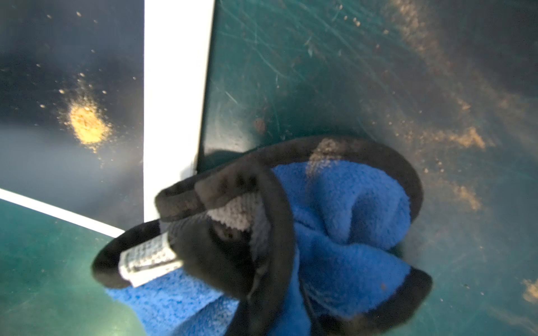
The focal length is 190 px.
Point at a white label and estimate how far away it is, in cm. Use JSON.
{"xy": [148, 260], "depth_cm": 8.0}
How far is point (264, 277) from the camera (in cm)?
6.6
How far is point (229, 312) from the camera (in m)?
0.084
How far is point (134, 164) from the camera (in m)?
0.105
